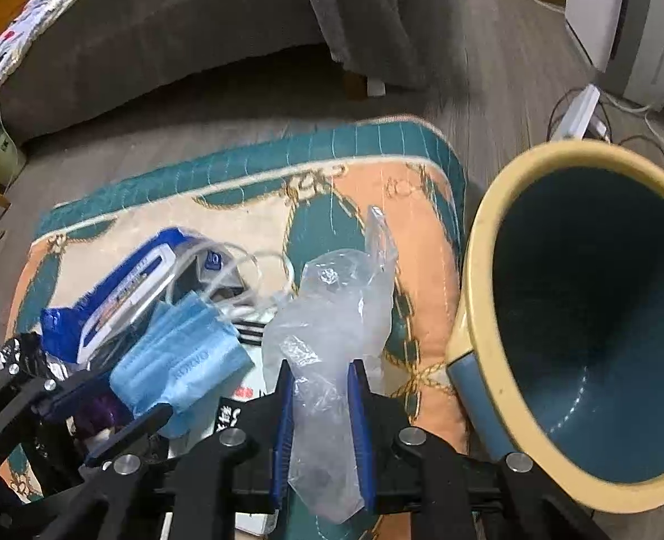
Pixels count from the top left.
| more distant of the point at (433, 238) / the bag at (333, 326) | The point at (433, 238) |
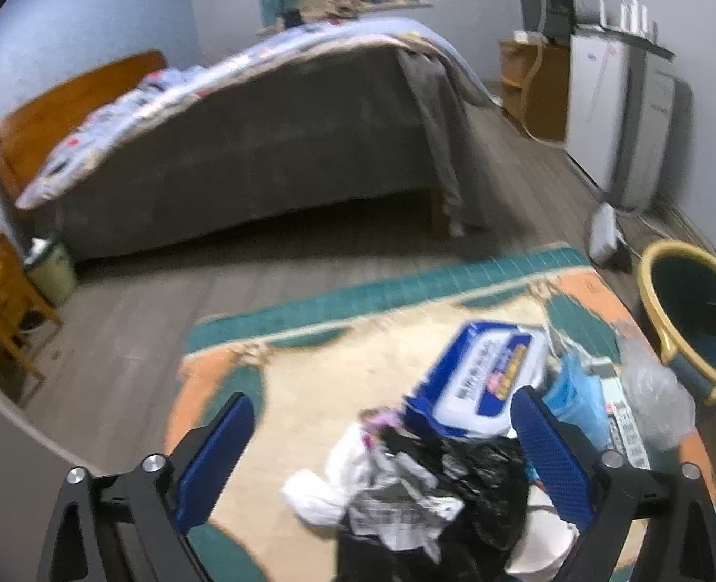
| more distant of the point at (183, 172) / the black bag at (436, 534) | The point at (183, 172) |
